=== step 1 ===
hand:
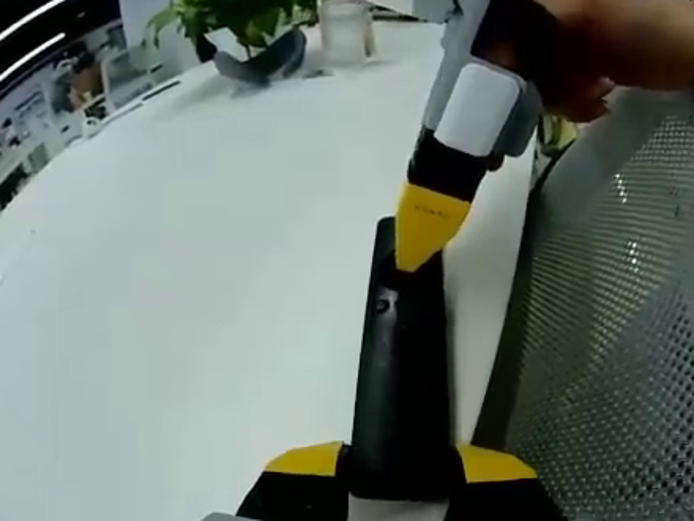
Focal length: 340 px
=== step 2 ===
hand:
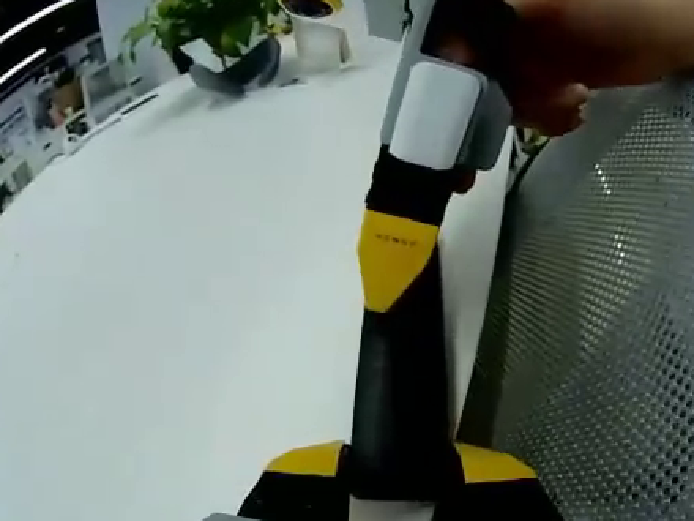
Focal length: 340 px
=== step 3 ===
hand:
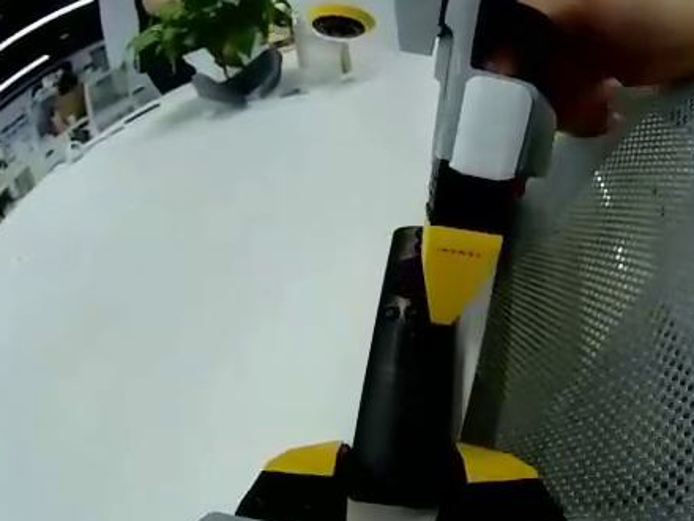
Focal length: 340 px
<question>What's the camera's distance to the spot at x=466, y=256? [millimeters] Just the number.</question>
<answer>101</answer>
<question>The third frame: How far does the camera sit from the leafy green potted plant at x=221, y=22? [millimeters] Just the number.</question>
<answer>477</answer>
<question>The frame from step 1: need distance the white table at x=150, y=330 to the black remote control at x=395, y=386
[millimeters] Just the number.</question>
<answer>161</answer>
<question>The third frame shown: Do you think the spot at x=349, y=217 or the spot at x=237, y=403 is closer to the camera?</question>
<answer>spot at x=237, y=403</answer>
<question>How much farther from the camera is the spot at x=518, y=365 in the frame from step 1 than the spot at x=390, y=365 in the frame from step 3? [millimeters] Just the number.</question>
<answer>32</answer>
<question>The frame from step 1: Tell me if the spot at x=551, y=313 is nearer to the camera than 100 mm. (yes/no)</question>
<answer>No</answer>
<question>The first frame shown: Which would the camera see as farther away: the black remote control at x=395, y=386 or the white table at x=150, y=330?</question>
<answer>white table</answer>
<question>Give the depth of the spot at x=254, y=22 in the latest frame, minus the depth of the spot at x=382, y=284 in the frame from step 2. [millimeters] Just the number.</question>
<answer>377</answer>
